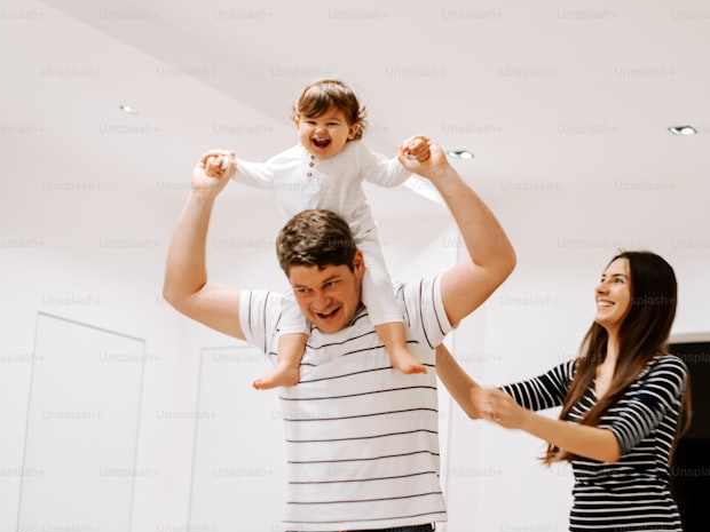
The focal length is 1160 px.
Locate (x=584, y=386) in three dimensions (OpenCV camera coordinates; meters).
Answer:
(0.50, 0.26, 2.52)

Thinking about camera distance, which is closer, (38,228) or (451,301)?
(451,301)

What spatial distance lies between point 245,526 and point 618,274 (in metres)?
4.70

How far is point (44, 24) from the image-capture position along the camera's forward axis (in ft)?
14.8

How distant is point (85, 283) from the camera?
644 cm

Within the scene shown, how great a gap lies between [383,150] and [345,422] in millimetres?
4261

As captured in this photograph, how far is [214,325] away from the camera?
2.16 meters

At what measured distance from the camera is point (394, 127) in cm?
569

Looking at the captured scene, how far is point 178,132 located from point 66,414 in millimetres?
1667

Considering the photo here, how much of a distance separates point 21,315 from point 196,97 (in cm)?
158

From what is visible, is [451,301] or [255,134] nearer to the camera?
[451,301]

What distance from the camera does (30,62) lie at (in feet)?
16.0

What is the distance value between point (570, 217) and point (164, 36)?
270 cm

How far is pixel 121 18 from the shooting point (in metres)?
4.57

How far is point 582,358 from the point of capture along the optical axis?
261cm

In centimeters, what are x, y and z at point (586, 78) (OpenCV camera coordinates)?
(99, -80, 487)

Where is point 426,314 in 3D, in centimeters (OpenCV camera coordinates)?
(12, 8, 198)

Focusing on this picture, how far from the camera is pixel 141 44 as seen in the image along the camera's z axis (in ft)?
15.7

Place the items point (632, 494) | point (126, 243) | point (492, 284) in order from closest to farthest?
point (492, 284) → point (632, 494) → point (126, 243)

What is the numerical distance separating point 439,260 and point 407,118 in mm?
1316

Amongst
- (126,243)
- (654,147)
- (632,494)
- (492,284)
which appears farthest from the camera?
(126,243)

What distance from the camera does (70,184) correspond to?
637 cm

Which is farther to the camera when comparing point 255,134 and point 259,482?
point 259,482
